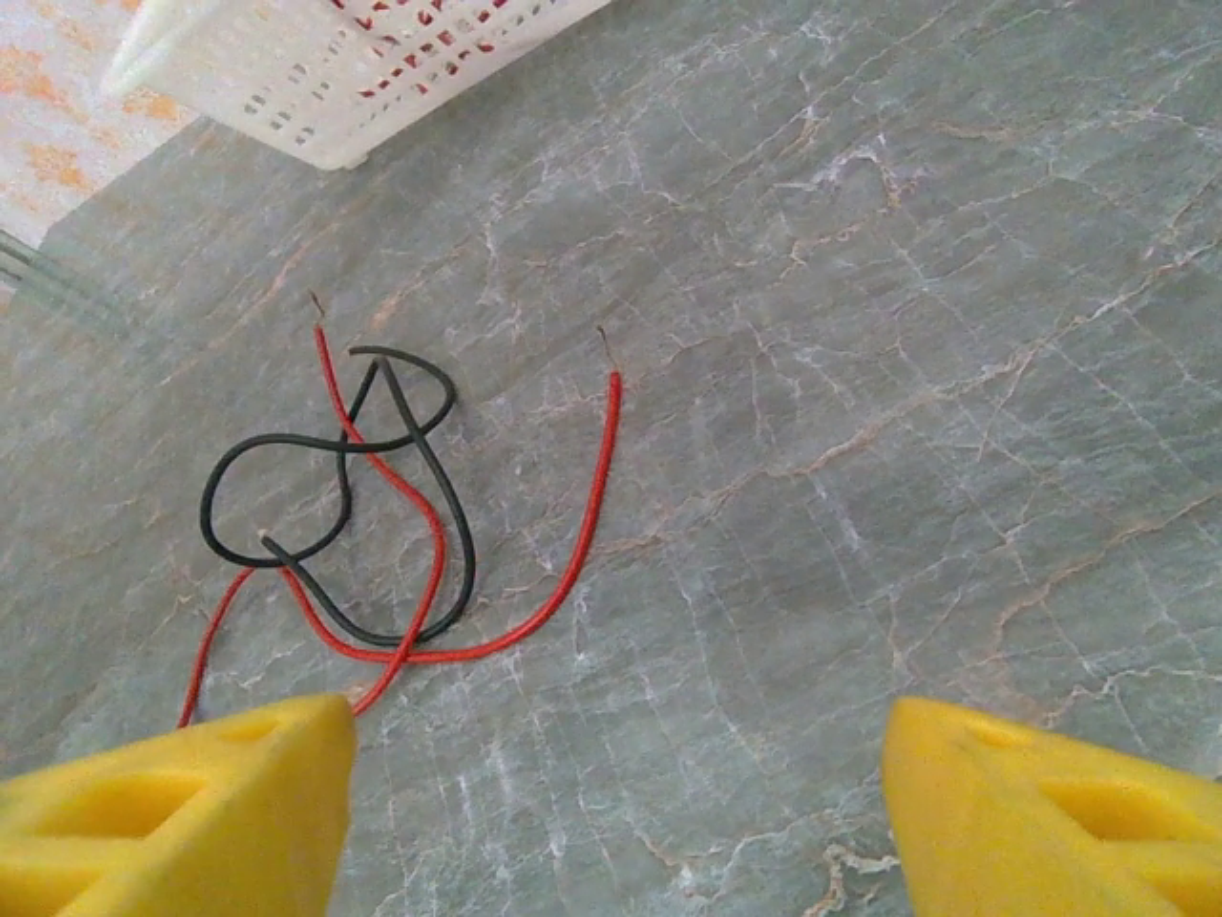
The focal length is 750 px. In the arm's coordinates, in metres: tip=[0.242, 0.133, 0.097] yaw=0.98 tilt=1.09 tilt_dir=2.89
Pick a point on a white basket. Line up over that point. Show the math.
White basket: pixel (319, 77)
Spot straight below the gripper: (838, 794)
Error right in the picture ≈ -0.176 m
Error up in the picture ≈ 0.309 m
Picture right, in the arm's axes = (cos(yaw), sin(yaw)) = (cos(0.98), sin(0.98)) = (0.557, 0.830)
Picture up, in the arm's axes = (-sin(yaw), cos(yaw)) = (-0.830, 0.557)
Move = error right × picture right + error up × picture up = -0.176 × (0.557, 0.830) + 0.309 × (-0.830, 0.557) = (-0.355, 0.026) m
New position = tip + move = (0.242, 0.133) + (-0.355, 0.026) = (-0.113, 0.159) m
Length of the move = √((-0.355)² + 0.026²) = 0.356 m
Lined up already (within 0.02 m)? 0.356 ≥ 0.02, so no
